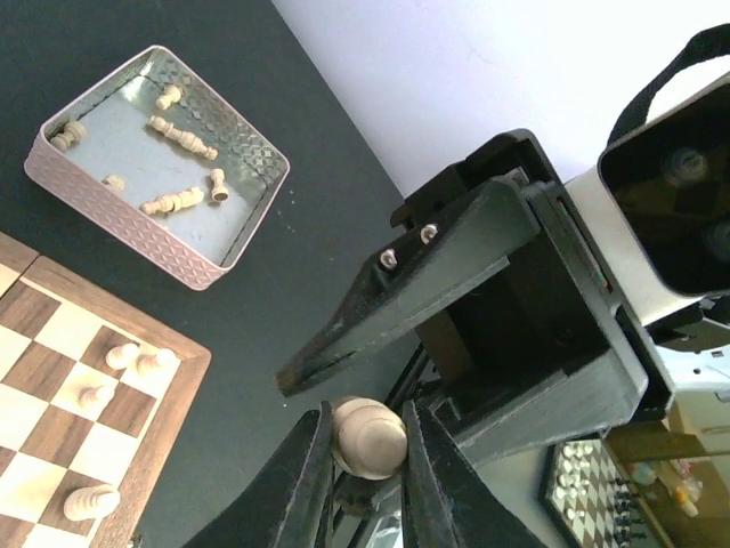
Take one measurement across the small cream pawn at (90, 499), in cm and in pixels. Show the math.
Physical span ≈ 1.7 cm
Edge pixels: (89, 488), (94, 518)
Span in the image = √((94 - 89)² + (518 - 488)²) = 30 px
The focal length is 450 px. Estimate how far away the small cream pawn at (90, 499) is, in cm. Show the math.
Depth = focal length × physical span / span in the image = 450 × 1.7 / 30 = 25.5 cm
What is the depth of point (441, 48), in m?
0.65
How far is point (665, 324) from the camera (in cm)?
21.8
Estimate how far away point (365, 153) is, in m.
0.70
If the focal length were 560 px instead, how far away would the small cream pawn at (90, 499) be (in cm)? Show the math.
Depth = focal length × physical span / span in the image = 560 × 1.7 / 30 = 31.7 cm
